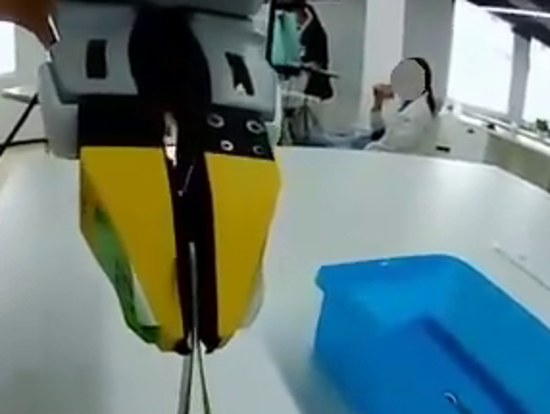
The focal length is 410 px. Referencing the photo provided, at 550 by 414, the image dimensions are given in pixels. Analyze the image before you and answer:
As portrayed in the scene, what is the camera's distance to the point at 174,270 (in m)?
0.090

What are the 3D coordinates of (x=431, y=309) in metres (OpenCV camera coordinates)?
(0.116, 0.069, 0.275)

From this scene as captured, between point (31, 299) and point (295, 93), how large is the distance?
2.235 meters

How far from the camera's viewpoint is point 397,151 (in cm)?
211.3

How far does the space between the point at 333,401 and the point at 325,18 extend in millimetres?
4695

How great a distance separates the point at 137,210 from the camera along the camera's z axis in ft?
0.304

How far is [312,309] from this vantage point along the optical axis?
280 millimetres

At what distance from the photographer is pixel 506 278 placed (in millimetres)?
379

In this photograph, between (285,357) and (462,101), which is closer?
(285,357)

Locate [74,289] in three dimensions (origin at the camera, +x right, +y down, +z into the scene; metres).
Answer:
(-0.143, 0.056, 0.261)

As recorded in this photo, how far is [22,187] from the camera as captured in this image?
0.466 meters

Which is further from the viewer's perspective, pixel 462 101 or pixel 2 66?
pixel 462 101

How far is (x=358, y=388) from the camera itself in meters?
0.192

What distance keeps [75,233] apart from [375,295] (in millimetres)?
271

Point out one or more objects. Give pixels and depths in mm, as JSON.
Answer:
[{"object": "container", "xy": [470, 370], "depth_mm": 231}]

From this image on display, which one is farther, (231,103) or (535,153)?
(535,153)

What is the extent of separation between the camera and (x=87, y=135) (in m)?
0.097

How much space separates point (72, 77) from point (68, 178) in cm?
46.3
